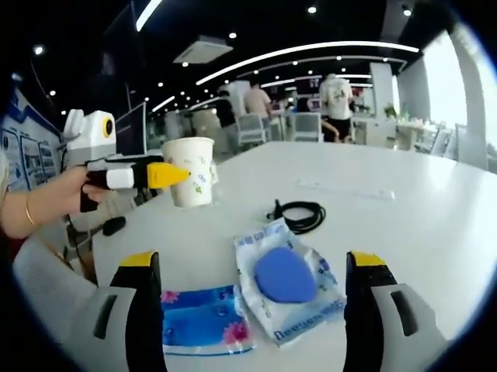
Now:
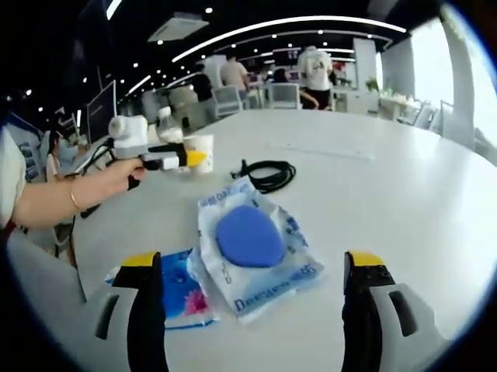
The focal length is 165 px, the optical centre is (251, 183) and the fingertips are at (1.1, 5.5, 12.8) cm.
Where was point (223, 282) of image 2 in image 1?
[263, 316]
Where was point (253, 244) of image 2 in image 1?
[290, 283]
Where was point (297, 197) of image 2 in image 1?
[328, 238]
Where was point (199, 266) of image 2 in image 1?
[241, 302]
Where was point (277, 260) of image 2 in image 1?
[311, 297]
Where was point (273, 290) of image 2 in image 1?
[308, 322]
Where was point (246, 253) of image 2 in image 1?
[283, 289]
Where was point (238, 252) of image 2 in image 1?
[275, 289]
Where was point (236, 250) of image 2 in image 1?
[274, 287]
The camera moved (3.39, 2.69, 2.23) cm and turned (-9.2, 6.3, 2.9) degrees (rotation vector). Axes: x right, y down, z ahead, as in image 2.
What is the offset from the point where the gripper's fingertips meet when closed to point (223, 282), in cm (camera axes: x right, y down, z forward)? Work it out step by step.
In image 1: (263, 316)
Lens distortion: too large to triangulate
Depth ≈ 14.9 cm
Right of the camera ≈ -3.0 cm
Down from the camera ≈ 10.5 cm
From the fingertips = (right, down, depth) - fingertips = (-3.0, 10.5, 14.9) - (1.1, 5.5, 12.8) = (-4.1, 5.0, 2.1) cm
If I closed now, would that point be between the fingertips? no
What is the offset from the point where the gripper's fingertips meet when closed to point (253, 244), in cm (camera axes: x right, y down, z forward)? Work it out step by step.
In image 1: (290, 283)
Lens distortion: too large to triangulate
Depth ≈ 18.9 cm
Right of the camera ≈ 0.2 cm
Down from the camera ≈ 7.4 cm
From the fingertips = (right, down, depth) - fingertips = (0.2, 7.4, 18.9) - (1.1, 5.5, 12.8) = (-0.9, 1.9, 6.1) cm
If I closed now, would that point be between the fingertips? no
